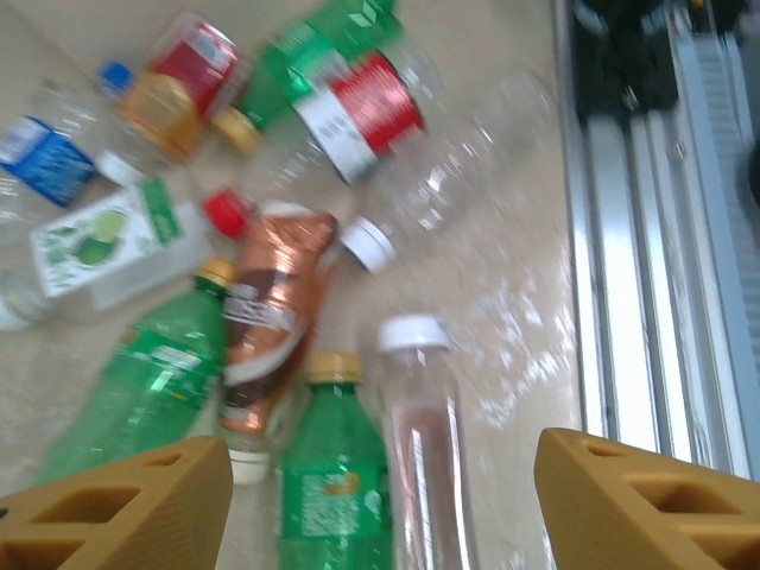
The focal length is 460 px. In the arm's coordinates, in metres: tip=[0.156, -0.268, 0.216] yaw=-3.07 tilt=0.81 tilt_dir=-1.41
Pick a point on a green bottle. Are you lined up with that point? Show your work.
Green bottle: pixel (327, 482)
Going straight down, the gripper lands at: (407, 451)
Error right in the picture ≈ -0.039 m
Error up in the picture ≈ -0.014 m
Picture right, in the arm's axes = (cos(yaw), sin(yaw)) = (cos(-3.07), sin(-3.07)) = (-0.997, -0.072)
Picture up, in the arm's axes = (-sin(yaw), cos(yaw)) = (0.072, -0.997)
Move = error right × picture right + error up × picture up = -0.039 × (-0.997, -0.072) + (-0.014) × (0.072, -0.997) = (0.038, 0.017) m
Target = tip + move = (0.156, -0.268) + (0.038, 0.017) = (0.194, -0.251) m
Distance to move = √(0.038² + 0.017²) = 0.042 m
Lined up (within 0.02 m)? 0.042 ≥ 0.02, so no
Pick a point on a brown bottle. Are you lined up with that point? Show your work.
Brown bottle: pixel (268, 316)
Going straight down, the gripper lands at: (407, 451)
Error right in the picture ≈ -0.076 m
Error up in the picture ≈ 0.072 m
Picture right, in the arm's axes = (cos(yaw), sin(yaw)) = (cos(-3.07), sin(-3.07)) = (-0.997, -0.072)
Picture up, in the arm's axes = (-sin(yaw), cos(yaw)) = (0.072, -0.997)
Move = error right × picture right + error up × picture up = -0.076 × (-0.997, -0.072) + 0.072 × (0.072, -0.997) = (0.081, -0.066) m
Target = tip + move = (0.156, -0.268) + (0.081, -0.066) = (0.237, -0.334) m
Distance to move = √(0.081² + (-0.066)²) = 0.104 m
Lined up (within 0.02 m)? 0.104 ≥ 0.02, so no
